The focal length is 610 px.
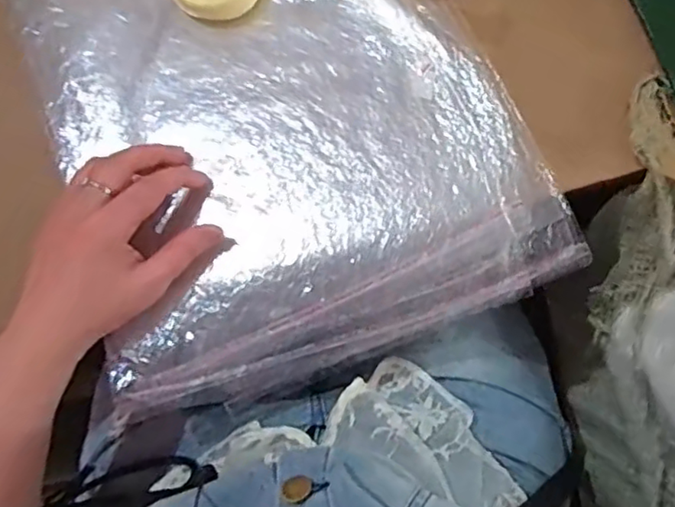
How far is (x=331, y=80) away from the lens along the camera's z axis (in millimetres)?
494

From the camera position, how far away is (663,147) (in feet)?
1.430

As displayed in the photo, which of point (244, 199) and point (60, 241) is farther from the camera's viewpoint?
point (244, 199)

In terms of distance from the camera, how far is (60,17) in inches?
20.36

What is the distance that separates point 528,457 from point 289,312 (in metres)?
0.237

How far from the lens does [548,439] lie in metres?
0.528

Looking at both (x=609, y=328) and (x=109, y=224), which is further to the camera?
(x=609, y=328)

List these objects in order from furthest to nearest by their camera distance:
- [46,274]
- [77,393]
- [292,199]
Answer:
[77,393] > [292,199] > [46,274]

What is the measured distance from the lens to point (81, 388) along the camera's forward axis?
60.2 centimetres

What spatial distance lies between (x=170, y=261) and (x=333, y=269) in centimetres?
10.8

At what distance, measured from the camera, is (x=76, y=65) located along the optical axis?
19.86 inches

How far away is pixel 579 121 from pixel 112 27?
0.373 metres

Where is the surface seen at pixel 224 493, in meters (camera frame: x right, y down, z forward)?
(-0.059, 0.135, 0.383)

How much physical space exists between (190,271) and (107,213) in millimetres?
66

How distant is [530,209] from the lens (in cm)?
45.4

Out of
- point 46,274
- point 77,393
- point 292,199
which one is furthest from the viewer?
point 77,393

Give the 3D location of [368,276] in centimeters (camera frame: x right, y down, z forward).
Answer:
(2.6, 1.5, 45.6)

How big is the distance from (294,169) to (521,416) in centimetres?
28.4

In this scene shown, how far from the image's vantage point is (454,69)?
48.6cm

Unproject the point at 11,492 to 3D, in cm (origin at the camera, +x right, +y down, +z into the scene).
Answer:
(-18.8, 14.0, 42.9)

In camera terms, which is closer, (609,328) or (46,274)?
(46,274)

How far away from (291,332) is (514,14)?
32.0 cm

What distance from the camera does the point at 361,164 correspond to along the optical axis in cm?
47.3
